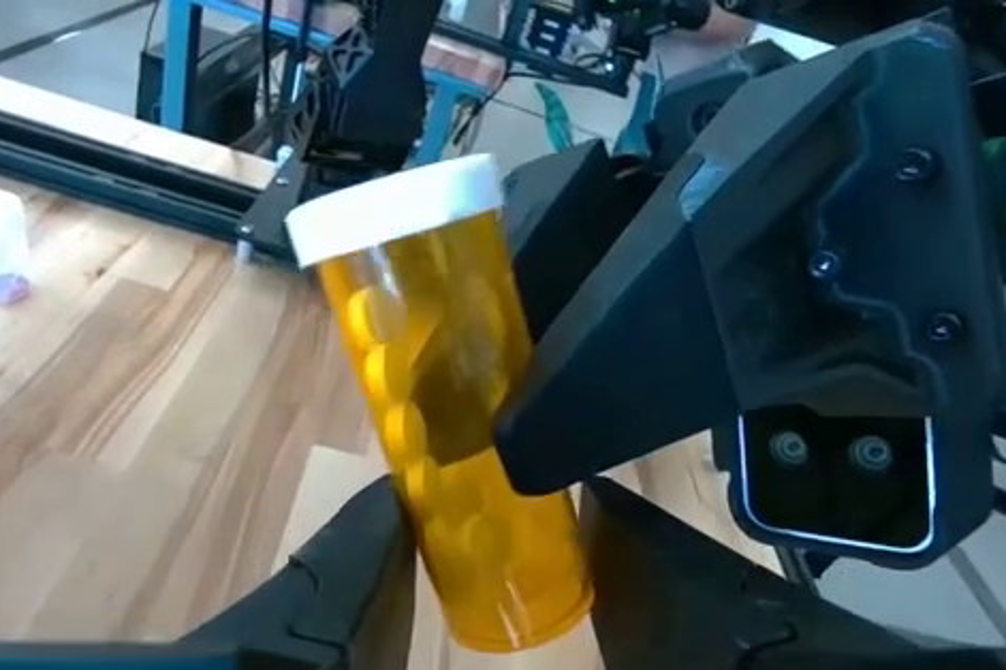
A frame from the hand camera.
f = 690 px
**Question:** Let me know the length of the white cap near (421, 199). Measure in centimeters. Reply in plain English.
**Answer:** Approximately 2.7 cm.

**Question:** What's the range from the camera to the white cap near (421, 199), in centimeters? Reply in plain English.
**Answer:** About 8.3 cm.

